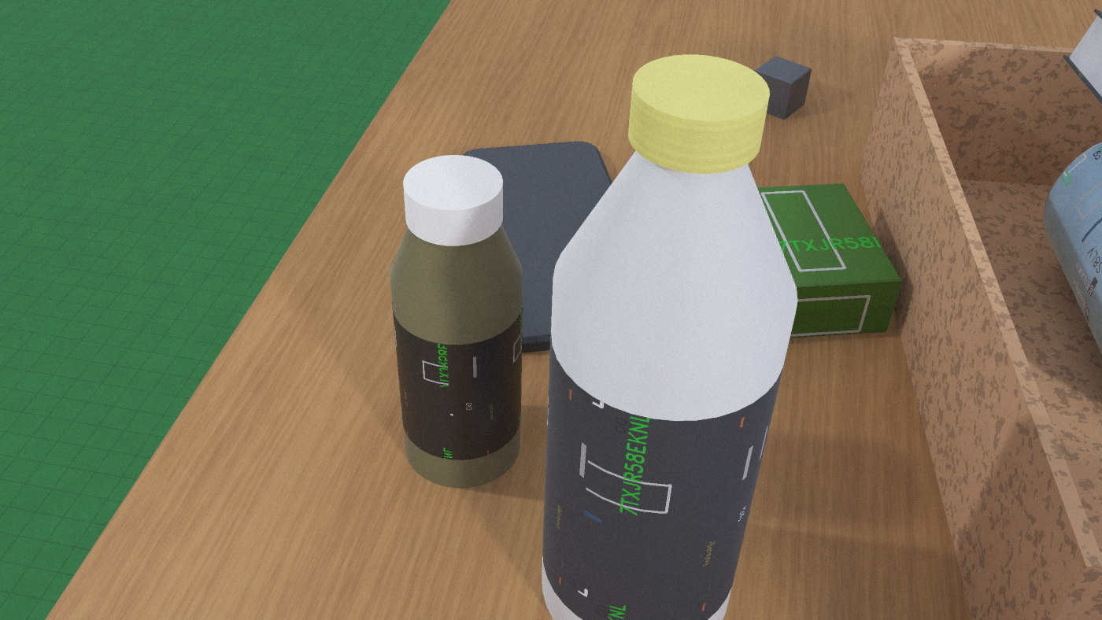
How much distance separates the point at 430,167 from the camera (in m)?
0.326

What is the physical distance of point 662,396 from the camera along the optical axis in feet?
0.828

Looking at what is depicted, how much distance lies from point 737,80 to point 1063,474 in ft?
0.492

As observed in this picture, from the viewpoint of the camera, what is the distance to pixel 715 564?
30.4 cm

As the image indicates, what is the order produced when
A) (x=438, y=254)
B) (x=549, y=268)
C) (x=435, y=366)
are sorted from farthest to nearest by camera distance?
(x=549, y=268)
(x=435, y=366)
(x=438, y=254)

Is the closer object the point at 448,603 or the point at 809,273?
the point at 448,603

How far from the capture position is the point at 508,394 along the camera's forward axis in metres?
0.361

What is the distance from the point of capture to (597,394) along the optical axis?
26.1 cm

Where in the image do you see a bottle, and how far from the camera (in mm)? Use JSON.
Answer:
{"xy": [458, 324], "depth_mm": 329}

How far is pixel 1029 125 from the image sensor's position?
51.6cm

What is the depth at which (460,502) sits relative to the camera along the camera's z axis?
37.4 centimetres

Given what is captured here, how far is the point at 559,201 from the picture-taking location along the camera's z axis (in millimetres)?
504

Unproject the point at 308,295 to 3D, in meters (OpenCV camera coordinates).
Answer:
(-0.105, -0.006, 0.459)

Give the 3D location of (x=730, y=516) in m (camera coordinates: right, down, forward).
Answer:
(0.049, 0.057, 0.292)

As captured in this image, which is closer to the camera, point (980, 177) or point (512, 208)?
point (512, 208)

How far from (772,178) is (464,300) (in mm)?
262

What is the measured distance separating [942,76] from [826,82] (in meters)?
0.121

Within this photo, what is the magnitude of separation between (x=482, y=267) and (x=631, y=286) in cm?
9.0
